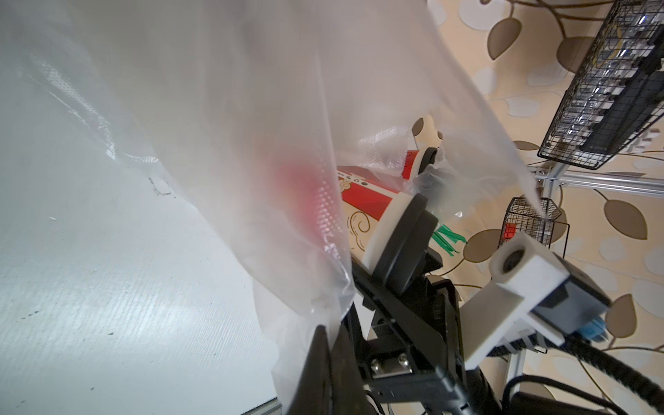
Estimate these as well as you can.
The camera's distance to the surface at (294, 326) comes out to twelve centimetres.
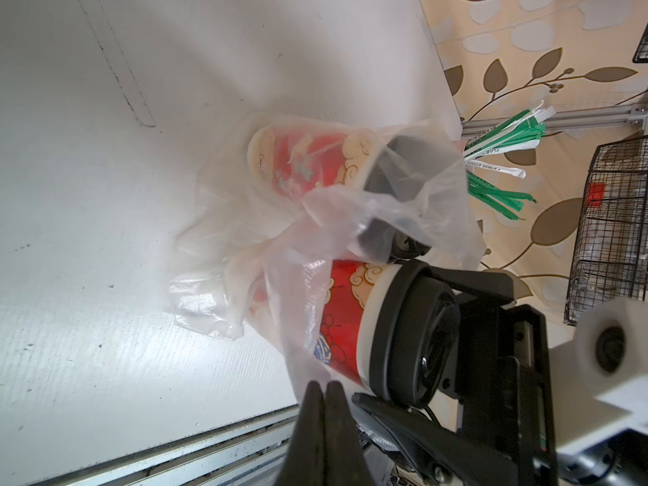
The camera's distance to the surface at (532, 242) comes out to seventy-two centimetres.
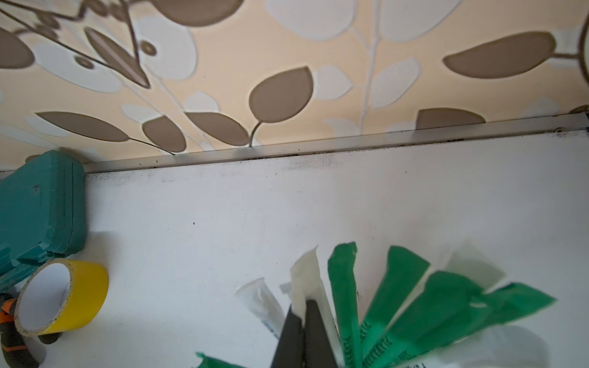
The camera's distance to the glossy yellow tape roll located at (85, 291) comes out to thirty-three centimetres.
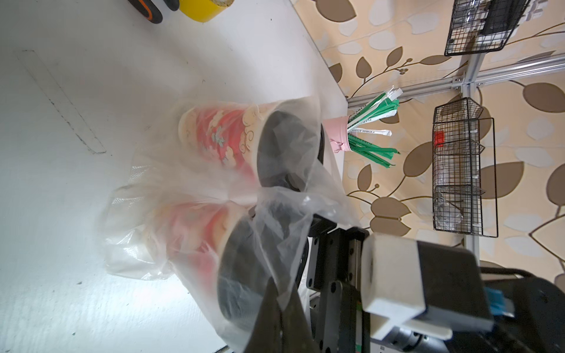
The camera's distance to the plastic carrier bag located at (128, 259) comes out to twenty-two centimetres.
